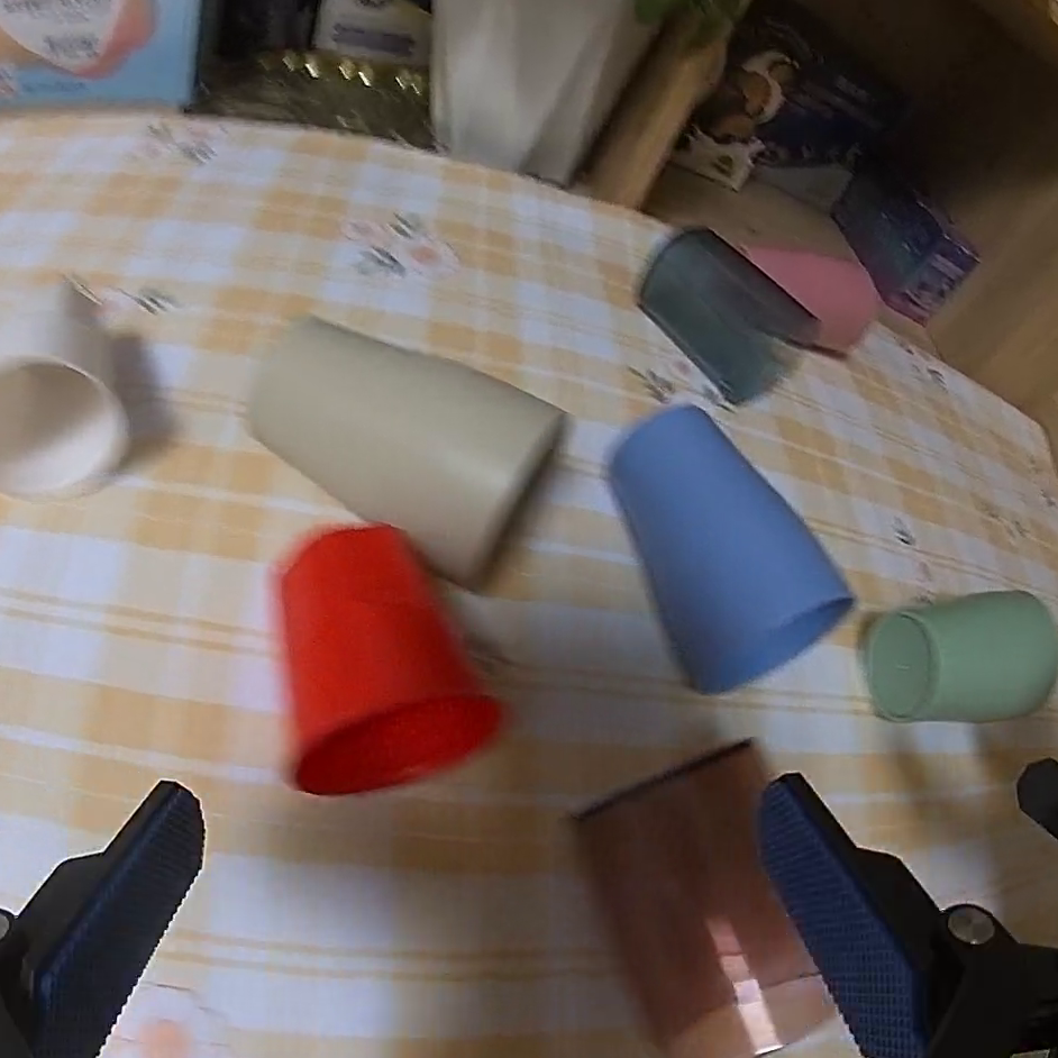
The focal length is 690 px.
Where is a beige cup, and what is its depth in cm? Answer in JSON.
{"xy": [434, 448], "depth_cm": 21.3}
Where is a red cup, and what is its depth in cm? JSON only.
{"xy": [390, 702], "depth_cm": 16.8}
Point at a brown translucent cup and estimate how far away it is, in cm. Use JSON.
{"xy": [720, 970], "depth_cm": 16.0}
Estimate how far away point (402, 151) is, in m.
0.42
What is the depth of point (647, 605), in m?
0.28
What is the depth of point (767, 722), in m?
0.28
